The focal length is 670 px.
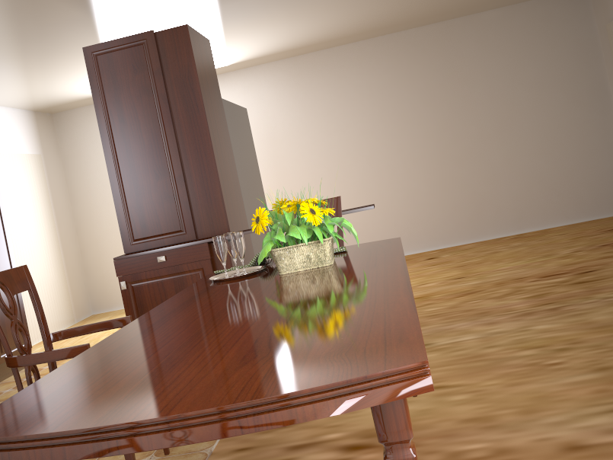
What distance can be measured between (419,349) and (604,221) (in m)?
6.73

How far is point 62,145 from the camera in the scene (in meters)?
7.94

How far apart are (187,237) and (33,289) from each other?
203cm

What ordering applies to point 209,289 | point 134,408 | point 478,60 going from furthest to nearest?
point 478,60, point 209,289, point 134,408

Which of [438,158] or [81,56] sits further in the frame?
[438,158]

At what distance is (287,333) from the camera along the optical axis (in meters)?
1.27

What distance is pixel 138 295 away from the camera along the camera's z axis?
14.1 feet

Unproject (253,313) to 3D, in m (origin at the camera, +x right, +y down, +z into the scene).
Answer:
(-0.12, 0.19, 1.55)

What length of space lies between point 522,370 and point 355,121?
4792 mm

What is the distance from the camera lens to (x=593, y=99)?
721 centimetres

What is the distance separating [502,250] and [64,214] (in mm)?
4885

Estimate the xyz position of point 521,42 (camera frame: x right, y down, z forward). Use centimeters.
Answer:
(233, -204, 724)

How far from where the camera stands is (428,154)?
747 cm

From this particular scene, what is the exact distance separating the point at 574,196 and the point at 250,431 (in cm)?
710

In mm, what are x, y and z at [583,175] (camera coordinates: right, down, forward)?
(2979, -590, 7304)

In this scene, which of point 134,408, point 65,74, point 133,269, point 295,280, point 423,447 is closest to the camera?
point 134,408

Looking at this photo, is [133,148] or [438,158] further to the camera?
[438,158]

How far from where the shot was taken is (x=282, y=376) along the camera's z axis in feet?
3.25

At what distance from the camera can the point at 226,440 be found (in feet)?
9.87

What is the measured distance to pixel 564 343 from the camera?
11.1ft

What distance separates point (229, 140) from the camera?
4858 millimetres

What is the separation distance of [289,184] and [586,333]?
461cm

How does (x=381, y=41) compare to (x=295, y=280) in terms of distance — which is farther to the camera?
(x=381, y=41)
